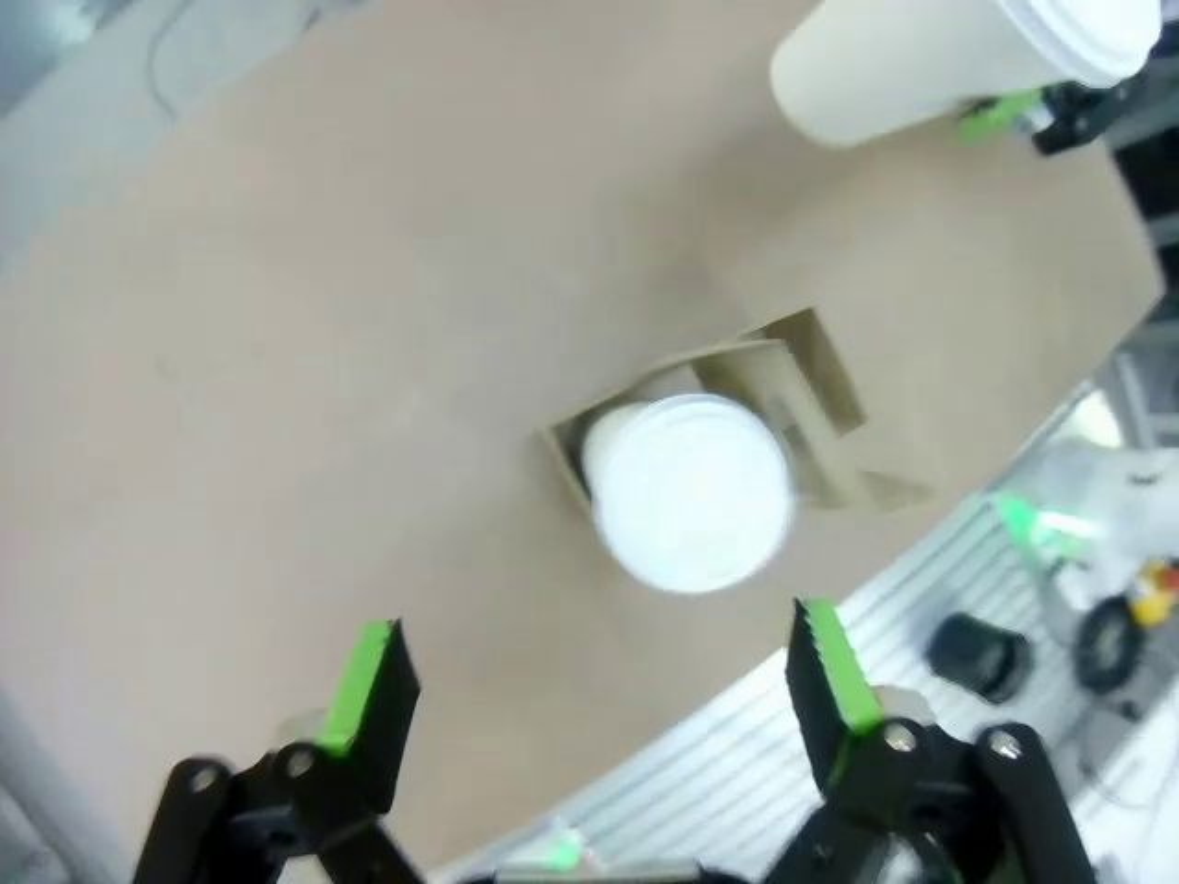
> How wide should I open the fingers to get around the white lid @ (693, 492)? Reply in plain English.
From the image, the width of the white lid @ (693, 492) is estimated at 8.8 cm.
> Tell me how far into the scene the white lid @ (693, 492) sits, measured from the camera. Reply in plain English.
The z-distance from the camera to the white lid @ (693, 492) is 29.0 cm.
